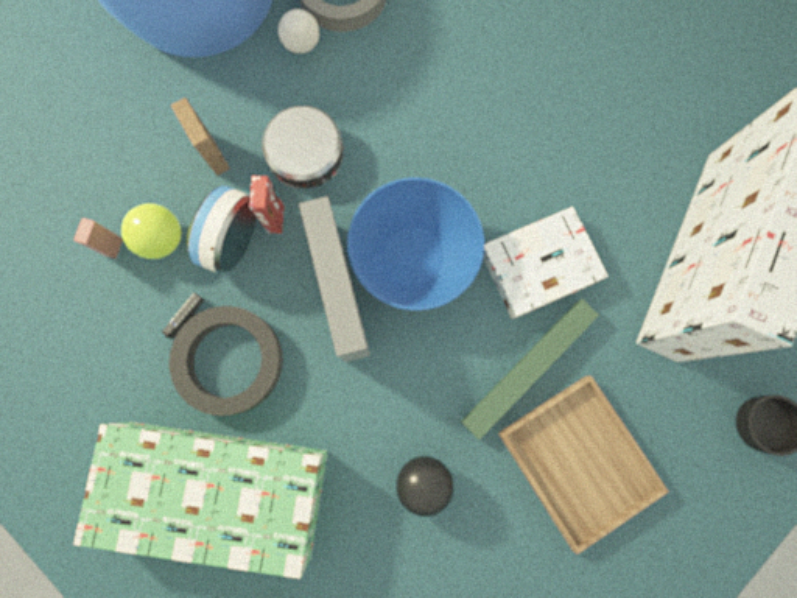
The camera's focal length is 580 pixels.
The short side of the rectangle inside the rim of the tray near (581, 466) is 4 in.
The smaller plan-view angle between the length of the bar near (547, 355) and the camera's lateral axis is 45 deg.
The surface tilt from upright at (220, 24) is 7 deg.
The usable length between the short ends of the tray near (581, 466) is 5 in.
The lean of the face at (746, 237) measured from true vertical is 0 deg.
